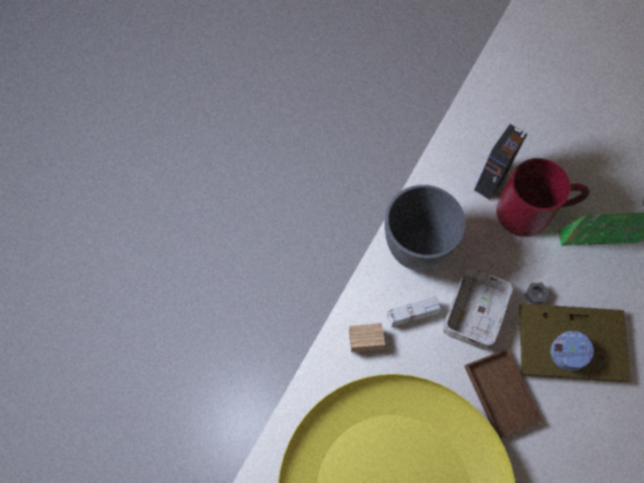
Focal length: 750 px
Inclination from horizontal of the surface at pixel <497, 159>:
90 degrees
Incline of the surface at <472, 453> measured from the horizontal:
22 degrees
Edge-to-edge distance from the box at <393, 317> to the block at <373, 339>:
1.3 cm
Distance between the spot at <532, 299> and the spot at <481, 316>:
7.0 cm
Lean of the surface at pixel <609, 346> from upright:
90 degrees
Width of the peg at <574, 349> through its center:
4.6 cm
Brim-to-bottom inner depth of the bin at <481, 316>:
2.5 cm
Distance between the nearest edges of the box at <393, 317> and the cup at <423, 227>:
3.7 cm
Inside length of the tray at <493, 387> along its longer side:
9.2 cm
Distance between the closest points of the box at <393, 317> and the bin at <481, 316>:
1.1 cm
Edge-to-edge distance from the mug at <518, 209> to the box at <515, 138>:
0.9 cm
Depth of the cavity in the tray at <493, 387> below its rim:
0.8 cm
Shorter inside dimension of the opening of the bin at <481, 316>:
6.2 cm
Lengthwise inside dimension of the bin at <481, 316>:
8.7 cm
